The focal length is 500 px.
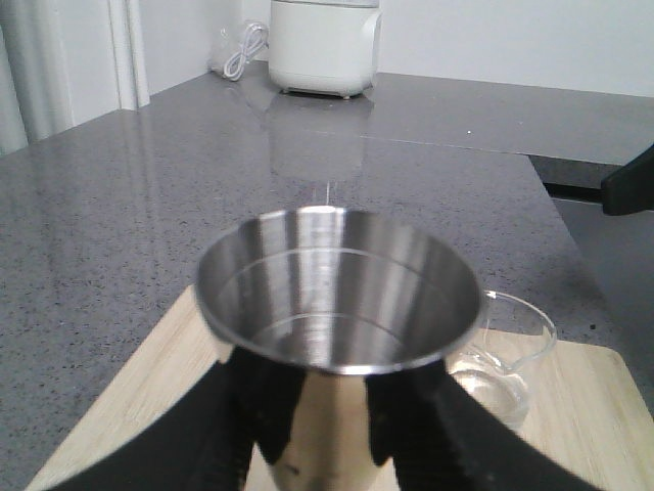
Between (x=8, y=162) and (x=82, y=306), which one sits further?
(x=8, y=162)

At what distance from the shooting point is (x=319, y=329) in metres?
0.113

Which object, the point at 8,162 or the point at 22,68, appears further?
the point at 22,68

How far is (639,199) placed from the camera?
0.290m

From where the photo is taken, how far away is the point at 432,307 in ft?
0.336

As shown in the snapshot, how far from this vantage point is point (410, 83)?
117.6 centimetres

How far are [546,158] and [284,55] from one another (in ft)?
1.644

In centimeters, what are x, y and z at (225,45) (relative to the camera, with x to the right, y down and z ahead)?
(-22.2, -38.9, 109.7)

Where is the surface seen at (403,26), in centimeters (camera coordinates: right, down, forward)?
(18.0, -47.5, 120.9)

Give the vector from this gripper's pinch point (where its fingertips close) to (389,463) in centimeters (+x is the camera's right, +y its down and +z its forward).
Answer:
(2.4, 5.7, 7.7)

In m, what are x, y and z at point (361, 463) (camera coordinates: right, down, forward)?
(0.006, 0.039, 0.084)

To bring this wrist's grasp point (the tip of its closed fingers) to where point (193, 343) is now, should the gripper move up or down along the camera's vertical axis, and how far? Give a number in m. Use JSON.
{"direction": "down", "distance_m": 0.035}

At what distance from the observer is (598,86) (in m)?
1.216

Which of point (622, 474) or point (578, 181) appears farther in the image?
point (578, 181)

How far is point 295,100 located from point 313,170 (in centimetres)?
36.2

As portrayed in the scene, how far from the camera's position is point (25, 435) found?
0.247 metres

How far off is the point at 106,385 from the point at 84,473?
0.243 meters

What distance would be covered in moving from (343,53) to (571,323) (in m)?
0.694

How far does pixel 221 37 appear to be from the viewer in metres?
1.109

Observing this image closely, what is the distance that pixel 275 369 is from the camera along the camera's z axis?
0.227 feet

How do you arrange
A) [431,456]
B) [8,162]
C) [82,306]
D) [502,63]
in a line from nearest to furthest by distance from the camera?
[431,456]
[82,306]
[8,162]
[502,63]

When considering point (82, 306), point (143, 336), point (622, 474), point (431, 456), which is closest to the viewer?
point (431, 456)

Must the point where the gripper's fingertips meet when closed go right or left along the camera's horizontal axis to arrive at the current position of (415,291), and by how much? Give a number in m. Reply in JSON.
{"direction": "right", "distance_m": 0.019}

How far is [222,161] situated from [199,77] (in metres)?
0.516

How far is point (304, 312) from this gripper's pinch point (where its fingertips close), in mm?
16

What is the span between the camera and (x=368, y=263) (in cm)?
11.0

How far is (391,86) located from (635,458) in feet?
3.195
